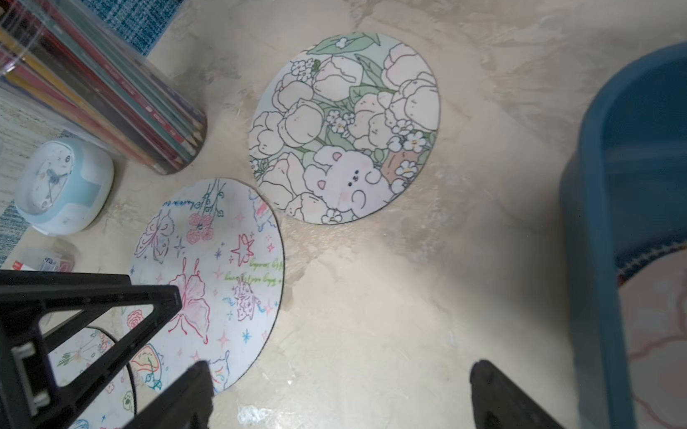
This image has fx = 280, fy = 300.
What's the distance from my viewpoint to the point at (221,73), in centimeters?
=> ~32.2 centimeters
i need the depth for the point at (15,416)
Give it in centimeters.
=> ~10.4 centimeters
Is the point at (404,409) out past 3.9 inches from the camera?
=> yep
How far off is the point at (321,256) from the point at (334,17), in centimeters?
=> ~23.4 centimeters
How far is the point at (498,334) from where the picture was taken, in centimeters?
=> ~18.3 centimeters
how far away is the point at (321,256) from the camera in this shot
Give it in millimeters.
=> ~231 millimeters
